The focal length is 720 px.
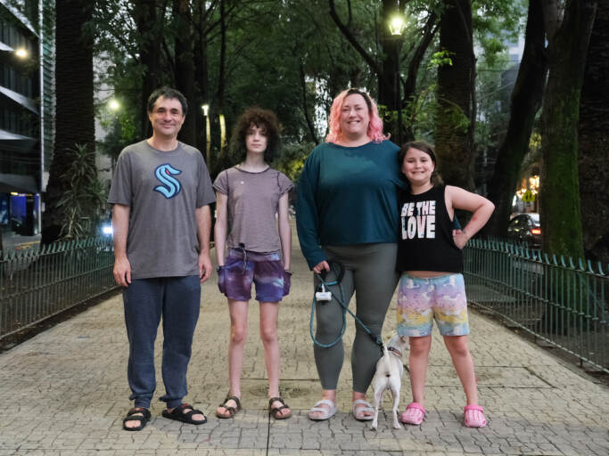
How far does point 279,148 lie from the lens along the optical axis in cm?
510

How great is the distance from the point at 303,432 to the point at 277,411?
0.31m

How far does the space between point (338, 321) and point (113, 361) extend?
9.23 ft

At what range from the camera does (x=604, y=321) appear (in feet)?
20.5

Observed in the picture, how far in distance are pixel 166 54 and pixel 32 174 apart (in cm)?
2626

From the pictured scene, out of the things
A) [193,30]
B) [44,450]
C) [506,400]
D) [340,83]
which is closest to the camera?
[44,450]

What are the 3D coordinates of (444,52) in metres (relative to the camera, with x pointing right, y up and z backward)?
(2.83, 3.56, -14.71)

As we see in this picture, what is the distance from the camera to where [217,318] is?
9.34 metres

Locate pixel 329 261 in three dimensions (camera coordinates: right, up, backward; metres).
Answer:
(0.16, -0.22, -4.72)

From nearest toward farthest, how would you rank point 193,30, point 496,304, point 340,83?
point 496,304 < point 193,30 < point 340,83

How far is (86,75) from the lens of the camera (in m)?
14.5

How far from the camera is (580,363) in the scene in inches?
269

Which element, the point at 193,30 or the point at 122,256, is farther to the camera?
the point at 193,30

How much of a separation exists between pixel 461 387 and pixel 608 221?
5.48 m

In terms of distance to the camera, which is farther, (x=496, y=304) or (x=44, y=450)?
(x=496, y=304)

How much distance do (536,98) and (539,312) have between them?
8.80m

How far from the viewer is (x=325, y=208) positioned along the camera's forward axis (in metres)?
4.67

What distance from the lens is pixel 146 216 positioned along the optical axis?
4.54 metres

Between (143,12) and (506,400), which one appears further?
(143,12)

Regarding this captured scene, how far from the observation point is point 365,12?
24.8 metres

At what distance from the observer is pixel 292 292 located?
12389 millimetres

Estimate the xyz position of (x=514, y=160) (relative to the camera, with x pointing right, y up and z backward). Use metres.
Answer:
(4.67, 1.50, -16.22)

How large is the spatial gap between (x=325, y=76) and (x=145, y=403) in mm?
29809
